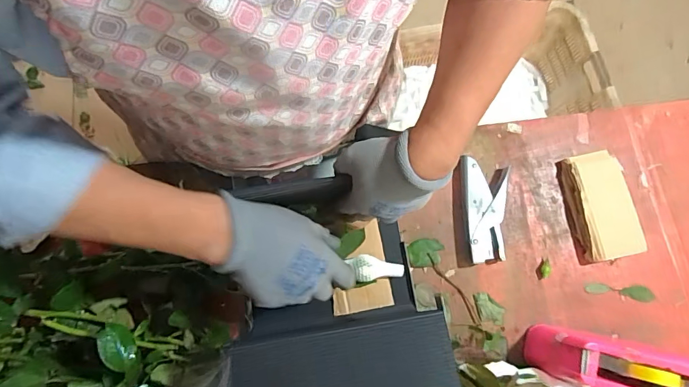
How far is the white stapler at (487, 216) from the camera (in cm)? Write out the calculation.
Edge pixels: (474, 159), (474, 265)
Real span: about 15.3 cm
Span in the image = 265 - 159 = 106 px
Focal length: about 420 px
Depth = focal length * real span / span in the image = 420 * 15.3 / 106 = 60.6 cm
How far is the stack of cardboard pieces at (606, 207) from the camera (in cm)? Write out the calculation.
Edge pixels: (584, 154), (615, 260)
Real span: about 16.2 cm
Span in the image = sqrt((615 - 584)^2 + (260 - 154)^2) = 110 px
Depth = focal length * real span / span in the image = 420 * 16.2 / 110 = 61.9 cm
